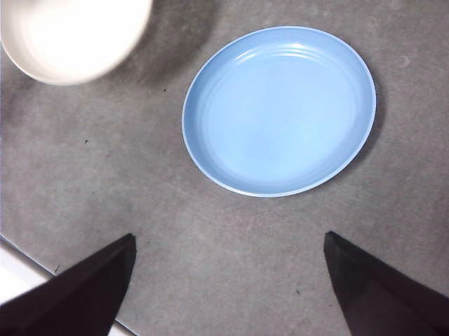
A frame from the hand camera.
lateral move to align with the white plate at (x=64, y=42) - 8.3 inches to the left.
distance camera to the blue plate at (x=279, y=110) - 13.7 inches.
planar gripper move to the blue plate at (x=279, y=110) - 2.1 inches to the right and 0.2 inches up.
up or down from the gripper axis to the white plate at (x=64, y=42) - Up.
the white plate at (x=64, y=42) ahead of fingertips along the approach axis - 13.0 inches.
